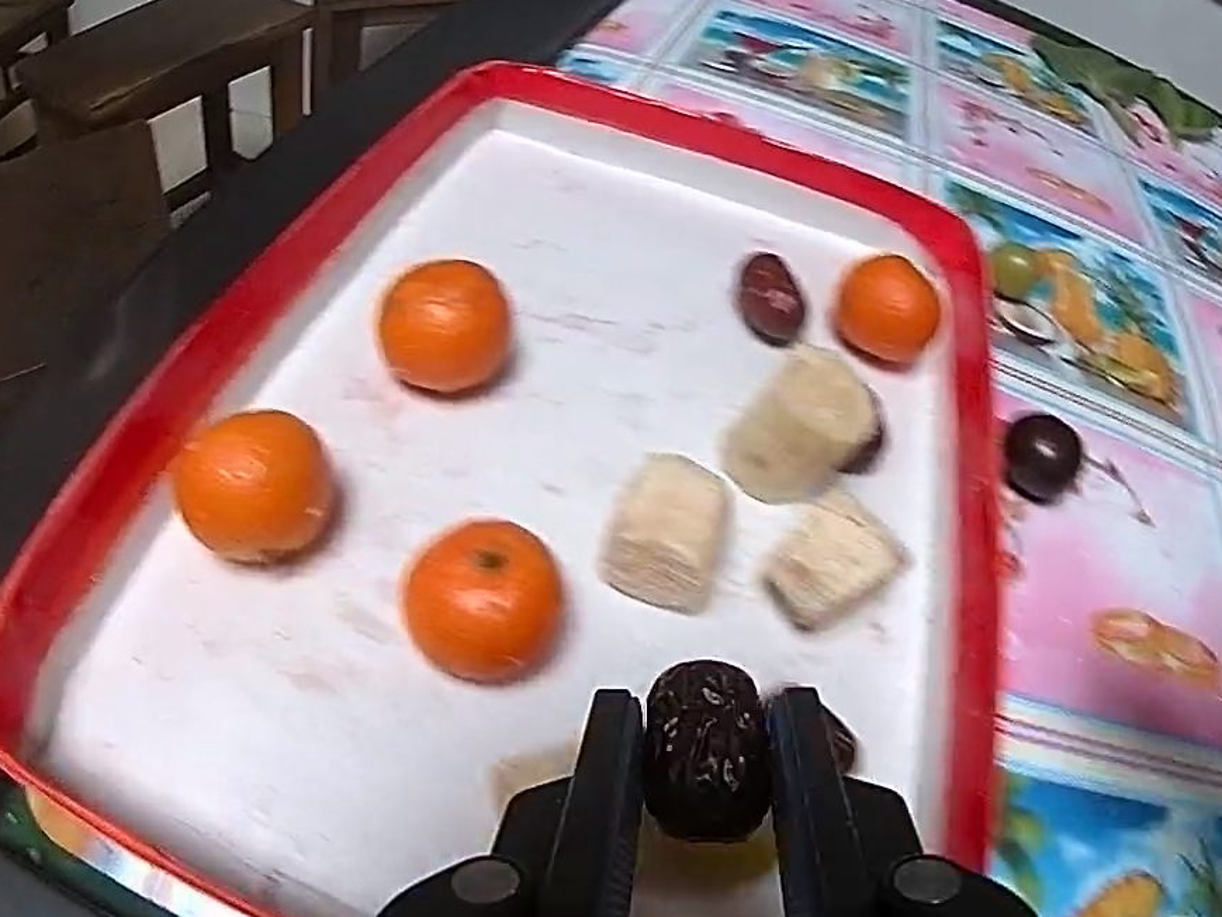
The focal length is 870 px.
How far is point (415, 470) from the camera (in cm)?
21.3
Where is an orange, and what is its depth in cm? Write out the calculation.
Location: (483, 594)
Edges: (402, 601), (563, 601)
Apparent size = 563 − 402 = 161 px
Real size ≈ 3.3 cm
Distance from the camera = focal length × real size / apparent size = 870 × 3.3 / 161 = 17.8 cm
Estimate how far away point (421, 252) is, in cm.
26.7
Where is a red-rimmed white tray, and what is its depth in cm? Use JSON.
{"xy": [256, 727], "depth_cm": 16.2}
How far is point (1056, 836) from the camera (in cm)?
19.5
